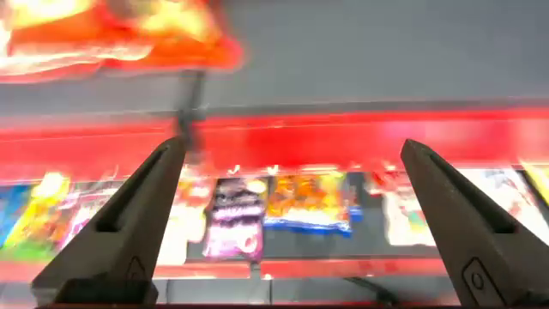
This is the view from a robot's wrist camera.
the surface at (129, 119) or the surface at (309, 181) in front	The surface at (129, 119)
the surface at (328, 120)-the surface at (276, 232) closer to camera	The surface at (328, 120)
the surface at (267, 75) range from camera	178 mm
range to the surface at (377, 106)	163 mm
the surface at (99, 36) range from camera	188 mm
